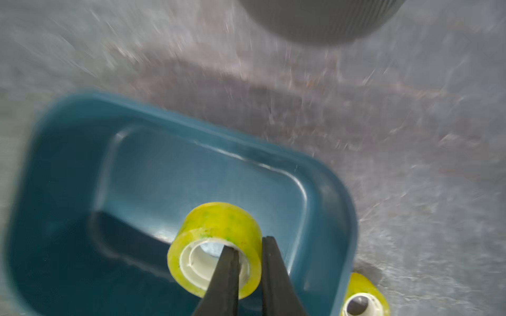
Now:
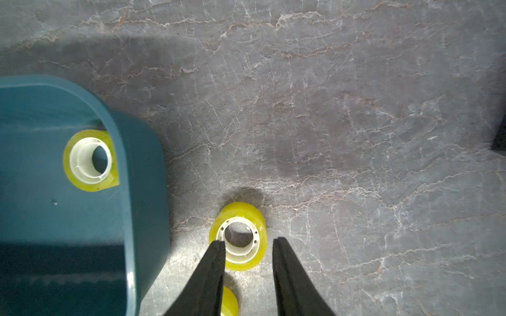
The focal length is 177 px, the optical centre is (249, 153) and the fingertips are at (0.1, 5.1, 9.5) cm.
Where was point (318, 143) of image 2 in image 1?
[445, 251]
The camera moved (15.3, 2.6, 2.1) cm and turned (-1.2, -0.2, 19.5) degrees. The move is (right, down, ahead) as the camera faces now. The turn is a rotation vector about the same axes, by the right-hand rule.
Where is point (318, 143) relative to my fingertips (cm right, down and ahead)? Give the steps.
In image 1: (445, 251)
Lens distortion: small
Corrected for the turn = (445, 251) rotated by (1.2, 0.2, -19.5) degrees = (466, 176)
Disparity in x = 466 − 318 = 148 px
Pixels from centre = 466 − 249 = 217 px
Depth = (focal length × move right − pixels from centre × move ahead) ÷ disparity = (177 × 15.3 − 217 × 2.1) ÷ 148 = (2708.1 − 455.7) ÷ 148 = 2252.4 ÷ 148 = 15.2 cm
Right of the camera = (x − centre x) × depth ÷ focal length = (318 − 249) × 15.2 ÷ 177 = 5.9 cm
Down from the camera = (y − centre y) × depth ÷ focal length = (143 − 153) × 15.2 ÷ 177 = -0.9 cm
Offset = (right, down, depth) − fingertips = (5.9, -0.9, 15.2) − (0.1, 5.1, 9.5) = (5.8, -6.0, 5.7) cm
Between the fingers? no
